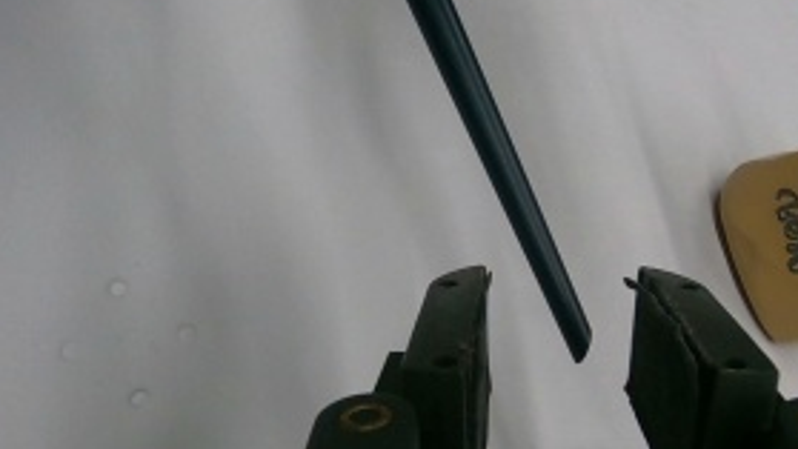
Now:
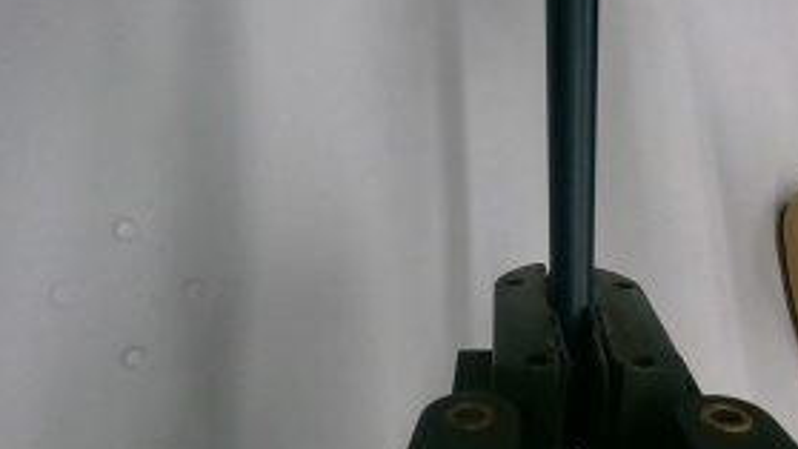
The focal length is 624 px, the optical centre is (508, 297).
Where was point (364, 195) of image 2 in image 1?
[326, 233]
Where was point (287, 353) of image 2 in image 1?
[276, 379]
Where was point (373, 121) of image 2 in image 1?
[325, 167]
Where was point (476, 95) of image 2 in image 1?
[415, 133]
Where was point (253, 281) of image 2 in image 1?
[236, 320]
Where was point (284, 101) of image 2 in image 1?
[244, 160]
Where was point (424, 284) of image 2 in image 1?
[392, 304]
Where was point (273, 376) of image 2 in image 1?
[265, 400]
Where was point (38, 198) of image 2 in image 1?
[39, 271]
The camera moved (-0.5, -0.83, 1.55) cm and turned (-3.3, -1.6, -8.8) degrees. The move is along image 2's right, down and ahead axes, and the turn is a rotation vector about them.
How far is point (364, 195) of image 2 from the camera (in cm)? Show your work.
Match in image 1: (326, 233)
Lens distortion: small
Without the rotation = (326, 233) rotated by (3.3, 1.6, 8.8) degrees = (358, 171)
Shift in y = 171 − 195 = -24 px
Pixels from centre = 171 − 297 = -126 px
Depth = (focal length × move down − pixels from centre × move ahead) ÷ shift = (624 × (-0.83) − (-126) × 1.55) ÷ (-24) = (-517.92 − (-195.3)) ÷ (-24) = -322.62 ÷ (-24) = 13.4 cm
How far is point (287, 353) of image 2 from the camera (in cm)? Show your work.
Match in image 1: (276, 379)
Lens distortion: small
Without the rotation = (276, 379) rotated by (3.3, 1.6, 8.8) degrees = (290, 308)
Shift in y = 308 − 353 = -45 px
Pixels from centre = 308 − 297 = 11 px
Depth = (focal length × move down − pixels from centre × move ahead) ÷ shift = (624 × (-0.83) − 11 × 1.55) ÷ (-45) = (-517.92 − 17.05) ÷ (-45) = -534.97 ÷ (-45) = 11.9 cm
